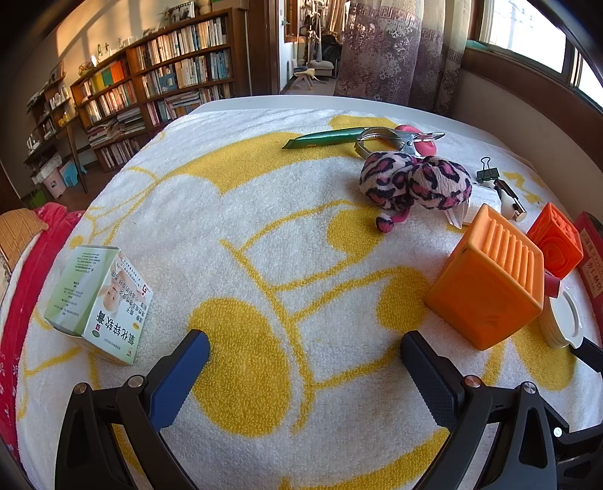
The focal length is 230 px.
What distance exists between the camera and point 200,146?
0.243 meters

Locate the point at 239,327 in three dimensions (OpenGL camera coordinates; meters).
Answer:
(-0.034, -0.033, -0.114)

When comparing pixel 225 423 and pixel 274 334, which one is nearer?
pixel 225 423

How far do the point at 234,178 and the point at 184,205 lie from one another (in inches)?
2.08

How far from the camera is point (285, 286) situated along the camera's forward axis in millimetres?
130

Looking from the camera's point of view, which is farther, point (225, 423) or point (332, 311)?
point (332, 311)

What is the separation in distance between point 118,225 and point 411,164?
25.6cm

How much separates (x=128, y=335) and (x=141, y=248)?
0.077 meters

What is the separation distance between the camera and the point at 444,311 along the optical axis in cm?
11.4

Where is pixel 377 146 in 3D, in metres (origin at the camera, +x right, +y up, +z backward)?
(0.088, 0.143, -0.242)

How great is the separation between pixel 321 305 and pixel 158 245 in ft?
0.412

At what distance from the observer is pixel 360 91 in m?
0.606

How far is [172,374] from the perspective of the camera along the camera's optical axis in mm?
72

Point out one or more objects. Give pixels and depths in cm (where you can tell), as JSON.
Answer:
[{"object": "worktop before tall bookshelves", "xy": [166, 75]}, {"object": "green pen", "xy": [324, 138], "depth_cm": 22.3}]

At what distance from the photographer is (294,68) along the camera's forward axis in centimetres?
258.0

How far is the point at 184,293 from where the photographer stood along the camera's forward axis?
0.125 metres

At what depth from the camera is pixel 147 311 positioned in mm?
116

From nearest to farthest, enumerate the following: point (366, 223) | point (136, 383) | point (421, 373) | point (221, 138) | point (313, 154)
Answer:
point (136, 383)
point (421, 373)
point (366, 223)
point (313, 154)
point (221, 138)
